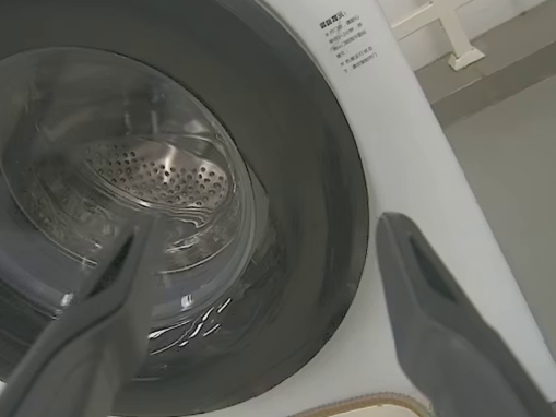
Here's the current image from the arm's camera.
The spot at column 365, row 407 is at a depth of 591 mm.
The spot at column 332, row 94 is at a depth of 389 mm.
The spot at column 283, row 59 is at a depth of 366 mm.
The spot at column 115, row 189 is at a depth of 557 mm.
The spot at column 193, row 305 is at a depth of 558 mm.
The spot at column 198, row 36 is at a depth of 368 mm.
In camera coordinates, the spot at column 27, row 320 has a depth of 545 mm.
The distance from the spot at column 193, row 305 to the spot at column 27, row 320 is 164 mm.
